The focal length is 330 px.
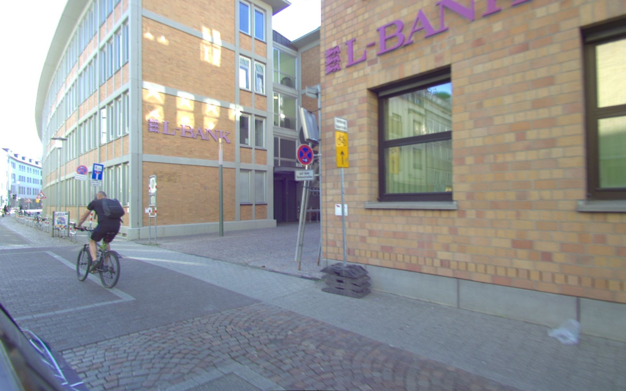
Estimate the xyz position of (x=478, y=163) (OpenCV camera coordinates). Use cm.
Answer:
(238, -43, 454)

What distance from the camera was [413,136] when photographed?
18.2 ft

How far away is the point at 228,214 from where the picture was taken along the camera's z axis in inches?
701

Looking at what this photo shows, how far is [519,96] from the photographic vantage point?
426cm

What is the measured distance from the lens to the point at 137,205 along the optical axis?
14.4 meters

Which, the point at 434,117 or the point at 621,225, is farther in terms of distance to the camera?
the point at 434,117

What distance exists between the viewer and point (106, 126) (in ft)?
55.8

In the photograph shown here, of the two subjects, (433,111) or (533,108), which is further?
(433,111)

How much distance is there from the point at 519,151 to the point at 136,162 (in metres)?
14.5

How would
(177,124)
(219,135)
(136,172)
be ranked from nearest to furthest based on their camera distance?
(136,172), (177,124), (219,135)

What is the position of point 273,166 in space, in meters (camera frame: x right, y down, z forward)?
(-2.14, -1.72, 20.11)

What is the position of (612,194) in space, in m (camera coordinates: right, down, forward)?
(3.62, 0.00, 3.87)

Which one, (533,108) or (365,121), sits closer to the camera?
(533,108)

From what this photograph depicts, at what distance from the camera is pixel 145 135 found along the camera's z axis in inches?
581

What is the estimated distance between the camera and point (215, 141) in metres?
17.3

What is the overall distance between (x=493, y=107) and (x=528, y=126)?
500mm

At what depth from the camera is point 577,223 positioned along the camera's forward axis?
3.80 metres

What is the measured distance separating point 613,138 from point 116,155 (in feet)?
58.3

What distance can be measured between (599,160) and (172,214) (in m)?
15.4

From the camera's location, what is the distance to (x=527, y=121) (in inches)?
165

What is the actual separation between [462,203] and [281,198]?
22.8m

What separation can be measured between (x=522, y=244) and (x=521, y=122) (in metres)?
1.53

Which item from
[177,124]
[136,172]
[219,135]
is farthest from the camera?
[219,135]
